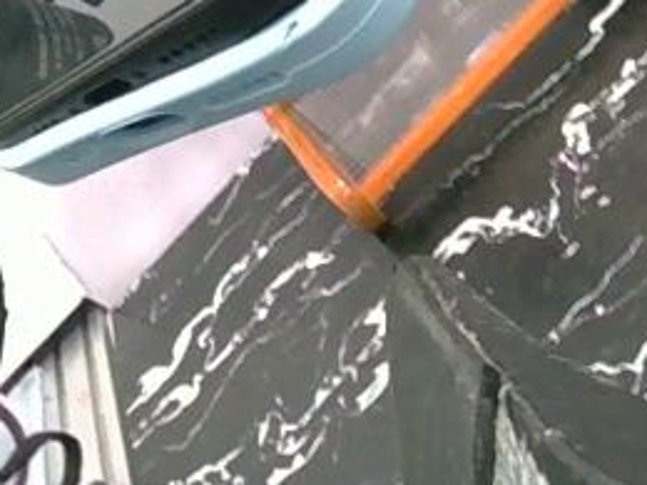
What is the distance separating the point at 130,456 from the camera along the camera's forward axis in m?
0.588

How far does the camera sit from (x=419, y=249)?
1.652 ft

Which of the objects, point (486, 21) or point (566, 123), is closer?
point (566, 123)

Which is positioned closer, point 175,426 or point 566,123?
point 566,123

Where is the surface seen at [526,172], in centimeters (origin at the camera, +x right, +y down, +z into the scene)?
(8.8, -3.1, 48.1)

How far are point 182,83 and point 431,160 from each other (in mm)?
433

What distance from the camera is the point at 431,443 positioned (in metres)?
0.116

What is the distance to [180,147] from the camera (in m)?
0.707

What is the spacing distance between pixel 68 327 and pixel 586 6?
1.410 ft

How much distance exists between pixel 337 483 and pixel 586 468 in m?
0.381

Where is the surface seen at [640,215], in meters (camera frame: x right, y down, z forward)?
(0.118, -0.011, 0.412)

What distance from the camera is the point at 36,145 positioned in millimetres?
134

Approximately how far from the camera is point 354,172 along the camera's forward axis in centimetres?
57.0

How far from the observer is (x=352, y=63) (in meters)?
0.114

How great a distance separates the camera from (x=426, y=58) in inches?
23.13

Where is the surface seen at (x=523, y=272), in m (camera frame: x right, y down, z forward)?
(0.080, 0.011, 0.443)

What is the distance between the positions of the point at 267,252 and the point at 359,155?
3.20 inches

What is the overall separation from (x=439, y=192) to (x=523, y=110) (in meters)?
0.055

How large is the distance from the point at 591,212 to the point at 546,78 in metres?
0.103

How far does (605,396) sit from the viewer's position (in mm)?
98
